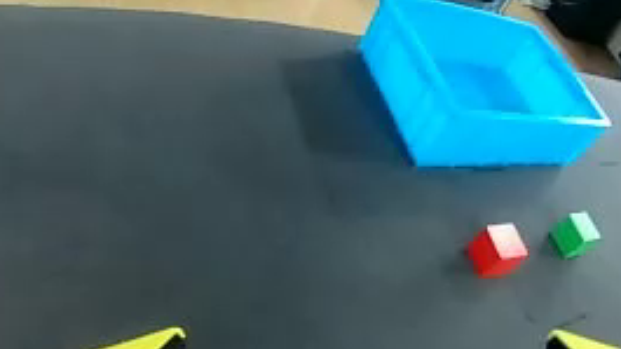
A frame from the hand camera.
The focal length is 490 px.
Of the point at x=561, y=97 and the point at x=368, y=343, the point at x=561, y=97 is higher.
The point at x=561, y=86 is 0.053 meters above the tabletop.
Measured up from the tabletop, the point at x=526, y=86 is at 0.016 meters.
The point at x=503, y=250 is 0.027 meters above the tabletop.
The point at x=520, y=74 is 0.019 meters above the tabletop.
